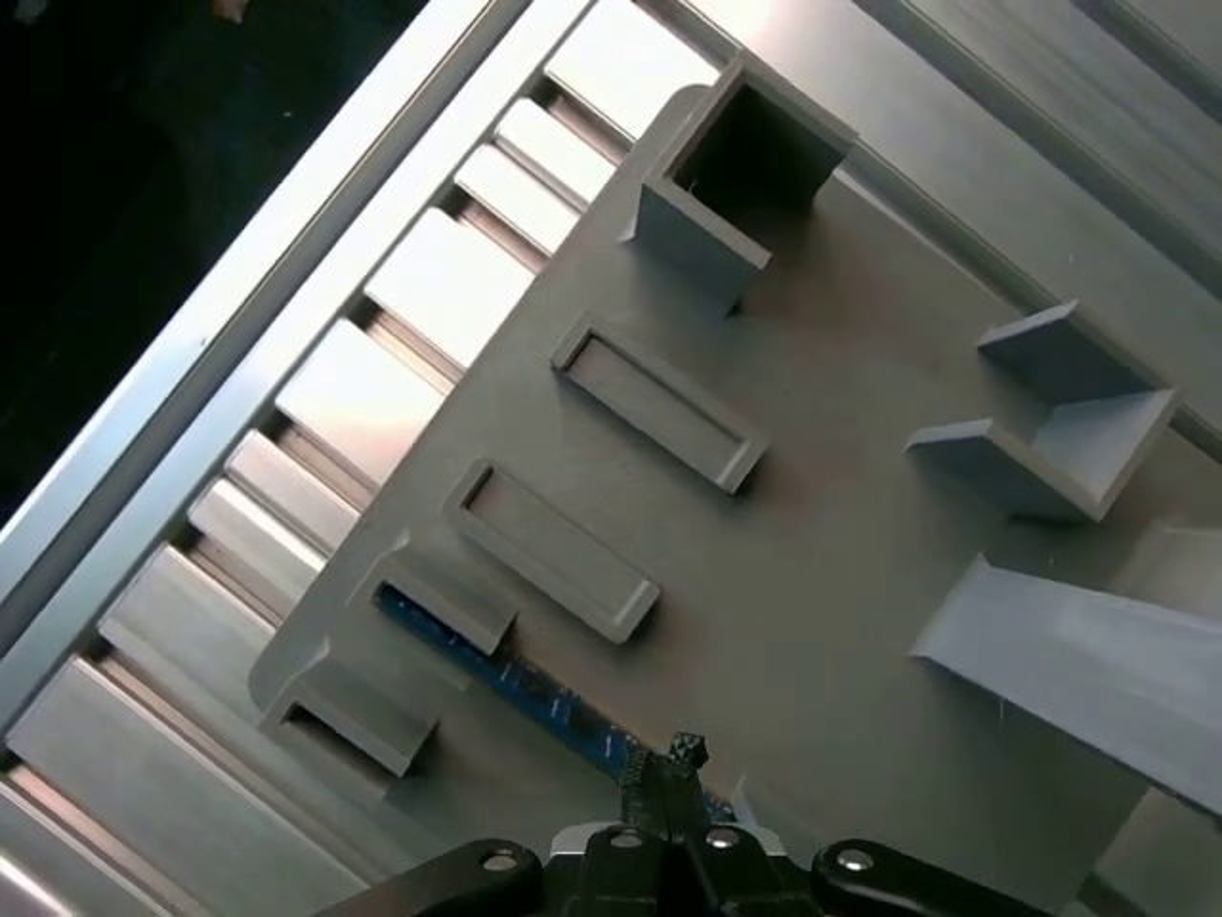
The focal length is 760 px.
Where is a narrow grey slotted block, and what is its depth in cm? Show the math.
Position in the image: (1121, 673)
Endpoints: (1067, 731), (1136, 602)
Apparent size = √((1136 - 1067)² + (731 - 602)²) = 146 px
True size ≈ 2.9 cm
Depth = focal length × true size / apparent size = 760 × 2.9 / 146 = 15.1 cm
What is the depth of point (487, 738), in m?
0.20
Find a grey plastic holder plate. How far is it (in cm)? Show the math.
Position in the image: (804, 583)
Endpoints: (465, 377), (1108, 843)
Apparent size = √((1108 - 465)² + (843 - 377)²) = 794 px
True size ≈ 21.7 cm
Depth = focal length × true size / apparent size = 760 × 21.7 / 794 = 20.8 cm
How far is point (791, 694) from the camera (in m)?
0.20
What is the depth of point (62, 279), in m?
1.04
